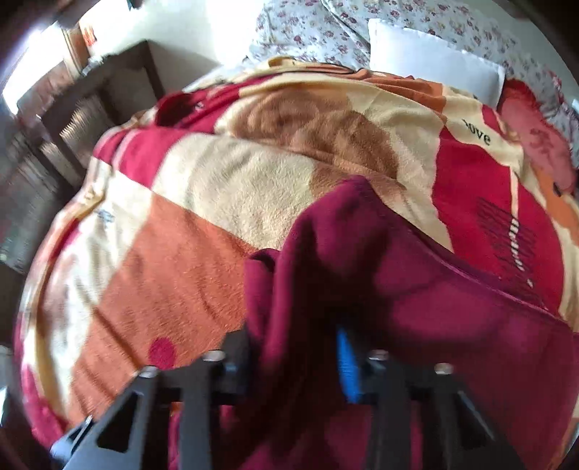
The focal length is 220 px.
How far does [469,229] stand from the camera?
0.554 feet

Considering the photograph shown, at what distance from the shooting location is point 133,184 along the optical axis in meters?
0.193

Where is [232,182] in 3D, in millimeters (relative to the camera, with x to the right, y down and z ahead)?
(-44, -55, 156)

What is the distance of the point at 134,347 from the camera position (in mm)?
145

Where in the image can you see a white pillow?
(434,65)

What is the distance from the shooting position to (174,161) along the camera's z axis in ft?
0.562

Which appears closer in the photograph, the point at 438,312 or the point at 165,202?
the point at 438,312

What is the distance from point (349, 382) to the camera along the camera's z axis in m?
0.069

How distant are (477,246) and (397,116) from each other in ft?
0.539

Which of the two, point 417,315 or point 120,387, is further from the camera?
point 120,387

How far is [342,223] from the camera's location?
3.75 inches

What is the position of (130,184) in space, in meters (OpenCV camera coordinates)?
(-0.182, -0.082, 0.195)

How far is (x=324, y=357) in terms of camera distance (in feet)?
0.325

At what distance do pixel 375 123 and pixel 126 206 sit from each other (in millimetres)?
283

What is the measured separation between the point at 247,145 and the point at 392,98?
0.617 ft

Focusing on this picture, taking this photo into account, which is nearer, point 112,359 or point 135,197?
point 112,359

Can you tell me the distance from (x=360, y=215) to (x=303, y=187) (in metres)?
0.066

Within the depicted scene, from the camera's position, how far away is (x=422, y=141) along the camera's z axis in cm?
20.1
